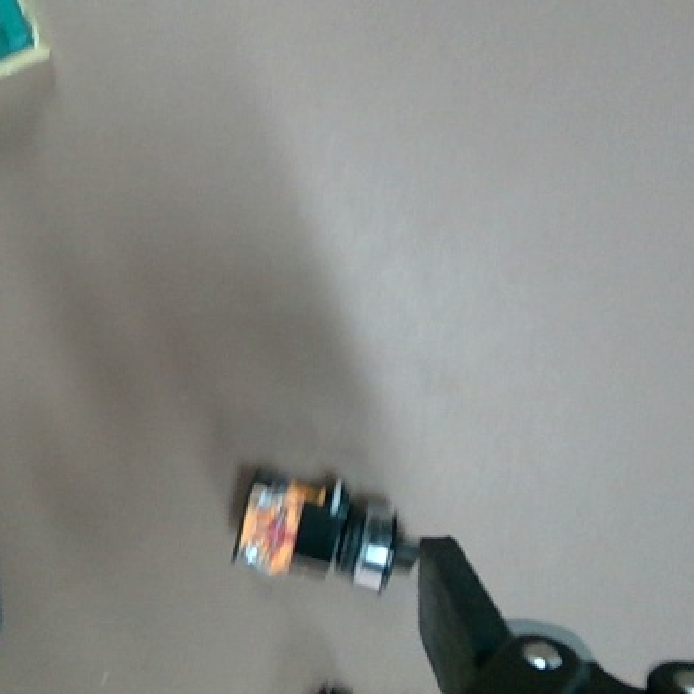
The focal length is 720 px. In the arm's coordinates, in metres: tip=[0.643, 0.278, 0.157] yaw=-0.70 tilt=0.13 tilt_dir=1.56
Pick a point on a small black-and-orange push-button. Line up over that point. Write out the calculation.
Small black-and-orange push-button: at (321, 532)
Going straight down, the gripper lands at: (255, 424)
Offset right in the picture ≈ 0.029 m
Offset up in the picture ≈ -0.039 m
Picture right, in the arm's axes = (cos(yaw), sin(yaw)) = (cos(-0.70), sin(-0.70)) = (0.765, -0.644)
Picture up, in the arm's axes = (-sin(yaw), cos(yaw)) = (0.644, 0.765)
Move = offset right × picture right + offset up × picture up = 0.029 × (0.765, -0.644) + (-0.039) × (0.644, 0.765) = (-0.003, -0.049) m
Goal = tip + move = (0.643, 0.278) + (-0.003, -0.049) = (0.640, 0.229) m
Distance to move = √((-0.003)² + (-0.049)²) = 0.049 m
Already lined up (within 0.02 m)? 0.049 ≥ 0.02, so no
